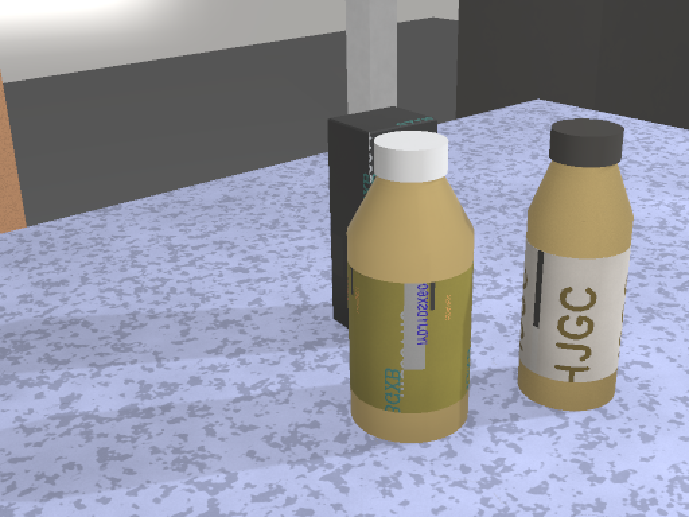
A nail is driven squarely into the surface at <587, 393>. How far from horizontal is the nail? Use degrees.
0
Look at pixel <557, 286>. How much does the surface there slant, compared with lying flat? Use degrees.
90
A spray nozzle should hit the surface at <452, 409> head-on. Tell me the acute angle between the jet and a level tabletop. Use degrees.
1
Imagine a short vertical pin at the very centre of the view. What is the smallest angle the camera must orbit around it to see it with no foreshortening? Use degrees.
23
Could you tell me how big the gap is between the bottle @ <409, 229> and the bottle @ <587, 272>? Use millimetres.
28
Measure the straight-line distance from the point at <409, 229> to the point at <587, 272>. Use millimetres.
83
